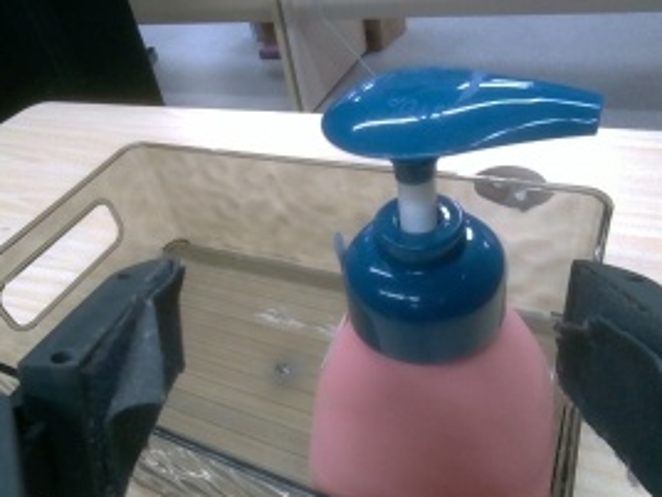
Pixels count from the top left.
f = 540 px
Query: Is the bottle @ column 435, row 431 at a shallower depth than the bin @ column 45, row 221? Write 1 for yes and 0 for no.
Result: 1
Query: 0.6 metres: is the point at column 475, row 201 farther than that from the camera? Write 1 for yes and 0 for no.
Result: 0
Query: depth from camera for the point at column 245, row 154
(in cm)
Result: I'd estimate 29.4 centimetres.
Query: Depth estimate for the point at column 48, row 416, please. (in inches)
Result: I'd say 2.6 inches.
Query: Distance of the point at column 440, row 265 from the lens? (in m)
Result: Around 0.115 metres.
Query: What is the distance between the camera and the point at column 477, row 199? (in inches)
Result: 9.8 inches from the camera.
